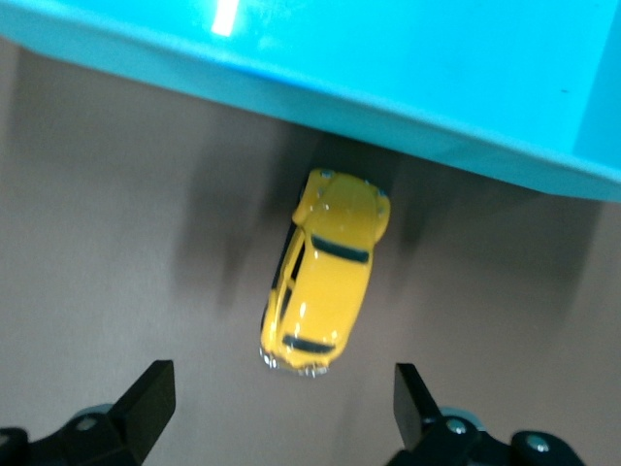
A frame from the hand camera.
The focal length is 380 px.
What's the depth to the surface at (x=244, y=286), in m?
0.211 metres
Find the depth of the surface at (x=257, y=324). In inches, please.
8.5 inches
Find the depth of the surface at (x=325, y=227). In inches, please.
7.2 inches
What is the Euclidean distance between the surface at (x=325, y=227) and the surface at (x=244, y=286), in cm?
6.2 centimetres
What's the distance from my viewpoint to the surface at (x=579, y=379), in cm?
25.6 centimetres
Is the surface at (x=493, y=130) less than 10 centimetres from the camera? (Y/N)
N
